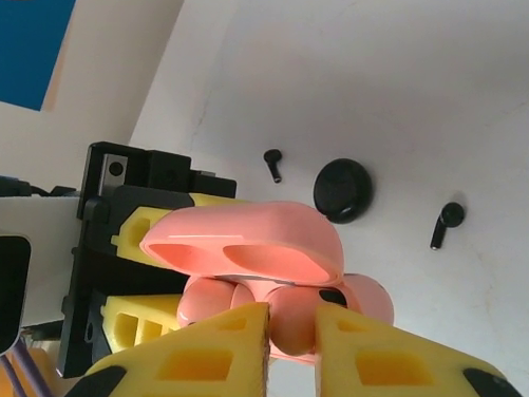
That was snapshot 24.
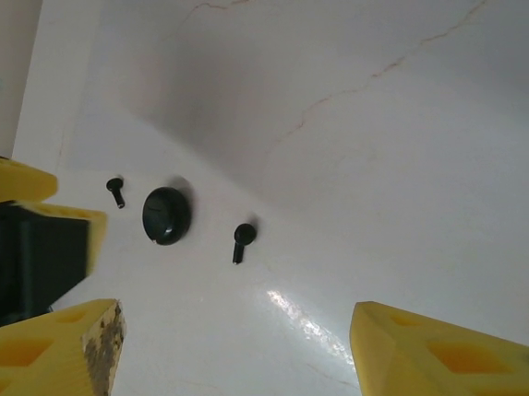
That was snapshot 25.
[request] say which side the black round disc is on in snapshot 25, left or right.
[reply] left
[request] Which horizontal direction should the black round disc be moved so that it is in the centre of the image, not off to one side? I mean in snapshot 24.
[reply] left
